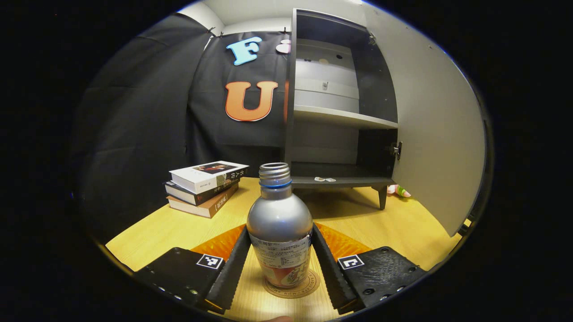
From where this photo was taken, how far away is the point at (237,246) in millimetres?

about 90 millimeters

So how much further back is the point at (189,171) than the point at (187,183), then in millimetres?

about 59 millimeters

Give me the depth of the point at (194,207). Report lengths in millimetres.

about 341 millimeters

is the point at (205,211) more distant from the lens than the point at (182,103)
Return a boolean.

false

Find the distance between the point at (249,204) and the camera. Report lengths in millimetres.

about 468 millimeters

